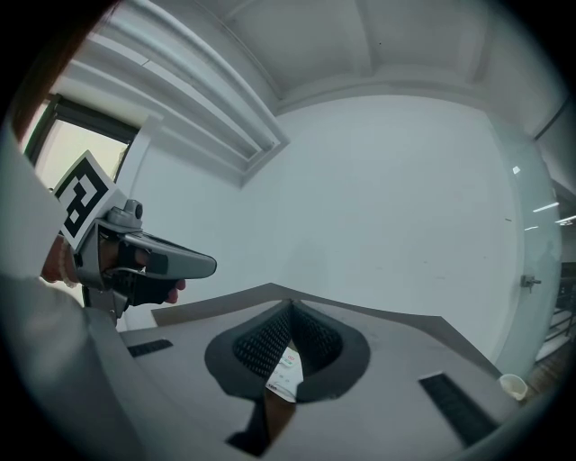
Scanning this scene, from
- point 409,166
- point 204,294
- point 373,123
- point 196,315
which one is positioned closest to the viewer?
point 196,315

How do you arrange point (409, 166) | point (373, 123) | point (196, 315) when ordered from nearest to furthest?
point (196, 315) < point (409, 166) < point (373, 123)

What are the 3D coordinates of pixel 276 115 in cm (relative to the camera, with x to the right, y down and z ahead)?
(-16.6, -148.5, 142.0)

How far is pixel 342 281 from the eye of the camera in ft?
2.757

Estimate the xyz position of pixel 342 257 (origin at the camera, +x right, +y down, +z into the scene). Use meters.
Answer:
(0.350, 0.171, 0.866)

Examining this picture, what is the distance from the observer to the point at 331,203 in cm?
95.6

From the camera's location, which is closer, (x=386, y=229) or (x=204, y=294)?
(x=386, y=229)

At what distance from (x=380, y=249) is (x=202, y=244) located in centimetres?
137.9

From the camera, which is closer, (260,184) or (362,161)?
(362,161)

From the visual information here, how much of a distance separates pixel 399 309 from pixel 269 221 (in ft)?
3.807

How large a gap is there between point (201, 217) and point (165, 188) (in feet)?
1.247

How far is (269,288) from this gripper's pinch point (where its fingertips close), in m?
0.914

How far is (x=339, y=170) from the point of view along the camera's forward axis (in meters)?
0.961

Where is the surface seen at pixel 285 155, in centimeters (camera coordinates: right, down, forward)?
(-3.9, -75.1, 122.4)

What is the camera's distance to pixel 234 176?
4.436 feet

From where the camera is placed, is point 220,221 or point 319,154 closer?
point 319,154

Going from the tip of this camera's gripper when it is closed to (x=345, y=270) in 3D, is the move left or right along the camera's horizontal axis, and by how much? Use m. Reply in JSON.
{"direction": "right", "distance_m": 0.372}

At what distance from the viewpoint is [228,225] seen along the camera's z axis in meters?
1.317

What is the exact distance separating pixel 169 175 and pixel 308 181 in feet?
3.635

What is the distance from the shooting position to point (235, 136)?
1171mm

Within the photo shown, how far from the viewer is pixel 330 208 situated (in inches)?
37.54

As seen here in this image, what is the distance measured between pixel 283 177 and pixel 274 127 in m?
0.482

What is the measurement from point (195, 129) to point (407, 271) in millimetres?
1962

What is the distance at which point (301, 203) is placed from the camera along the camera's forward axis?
3.492 ft

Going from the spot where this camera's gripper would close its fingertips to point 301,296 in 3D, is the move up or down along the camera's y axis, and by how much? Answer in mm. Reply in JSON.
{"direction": "down", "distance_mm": 375}

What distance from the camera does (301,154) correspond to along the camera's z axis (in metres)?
1.144

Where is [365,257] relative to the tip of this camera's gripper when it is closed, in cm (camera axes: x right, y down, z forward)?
(49.4, 10.6, 69.3)
